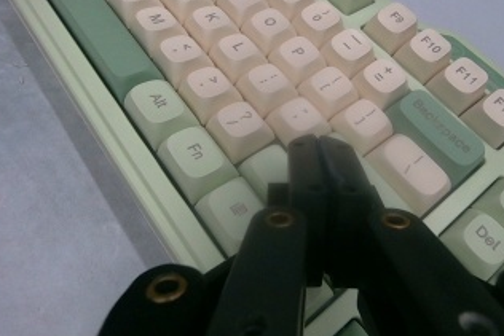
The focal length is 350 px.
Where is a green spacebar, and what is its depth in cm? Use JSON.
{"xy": [125, 67], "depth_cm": 12.1}
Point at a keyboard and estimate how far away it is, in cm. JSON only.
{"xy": [219, 59], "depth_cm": 13.2}
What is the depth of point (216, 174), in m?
0.106
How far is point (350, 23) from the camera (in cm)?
15.4
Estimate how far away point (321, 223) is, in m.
0.079
